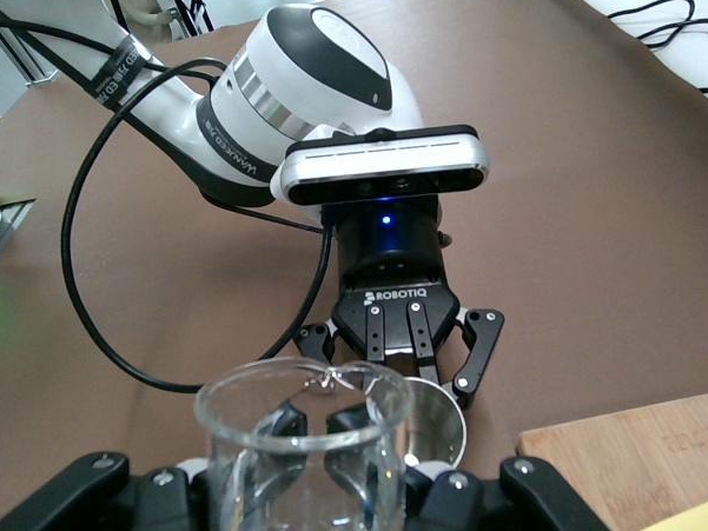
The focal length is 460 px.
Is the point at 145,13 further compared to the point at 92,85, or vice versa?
the point at 145,13

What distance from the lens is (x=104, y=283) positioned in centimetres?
53.5

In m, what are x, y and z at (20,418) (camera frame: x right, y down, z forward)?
(-0.314, 0.144, 0.426)

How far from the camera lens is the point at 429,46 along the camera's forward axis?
0.776 meters

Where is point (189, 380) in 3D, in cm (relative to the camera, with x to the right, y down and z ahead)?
(-15.0, 10.5, 41.3)

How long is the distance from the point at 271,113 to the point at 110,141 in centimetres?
63.8

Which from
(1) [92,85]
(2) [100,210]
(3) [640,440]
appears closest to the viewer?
(3) [640,440]

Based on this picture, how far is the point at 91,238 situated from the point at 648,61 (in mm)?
779

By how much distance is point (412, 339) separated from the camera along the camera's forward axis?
8.46 inches

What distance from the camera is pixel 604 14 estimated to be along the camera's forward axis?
71.9cm

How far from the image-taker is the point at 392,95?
30.4cm

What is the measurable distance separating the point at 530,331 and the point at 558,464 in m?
0.116

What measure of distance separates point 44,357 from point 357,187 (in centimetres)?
44.0

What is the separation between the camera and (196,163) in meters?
0.328

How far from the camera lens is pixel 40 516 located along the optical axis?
0.085 meters

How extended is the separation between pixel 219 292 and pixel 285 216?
0.402 ft

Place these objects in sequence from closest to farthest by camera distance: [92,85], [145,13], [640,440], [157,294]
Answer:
[640,440]
[92,85]
[157,294]
[145,13]

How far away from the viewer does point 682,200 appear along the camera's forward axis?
0.432m

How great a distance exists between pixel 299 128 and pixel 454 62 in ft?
1.719

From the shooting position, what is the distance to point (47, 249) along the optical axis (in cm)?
60.9

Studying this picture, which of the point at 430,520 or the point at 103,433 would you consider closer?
the point at 430,520

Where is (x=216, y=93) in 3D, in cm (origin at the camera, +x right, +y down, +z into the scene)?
(-9.5, -11.8, 31.3)

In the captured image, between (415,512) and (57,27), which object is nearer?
(415,512)
